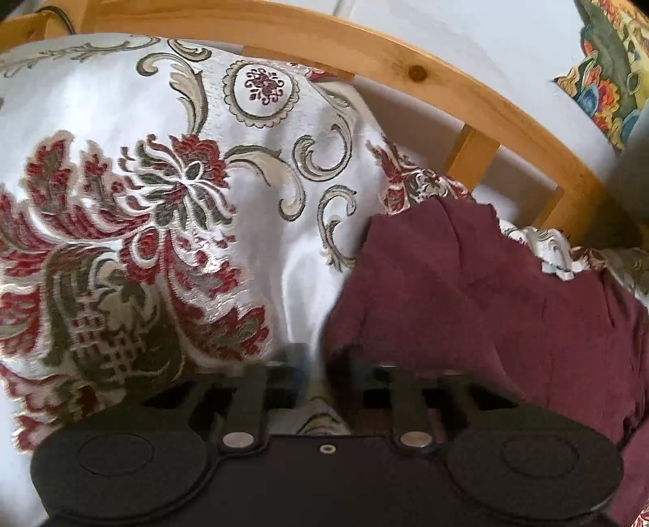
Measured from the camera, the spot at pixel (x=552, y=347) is 0.203 meters away.
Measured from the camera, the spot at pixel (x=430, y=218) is 0.255 meters away.
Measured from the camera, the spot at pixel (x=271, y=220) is 0.194 meters away.
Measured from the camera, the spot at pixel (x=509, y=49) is 0.261 meters away.
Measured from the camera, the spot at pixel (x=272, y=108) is 0.202 meters away.
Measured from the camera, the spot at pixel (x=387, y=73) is 0.252 meters away.
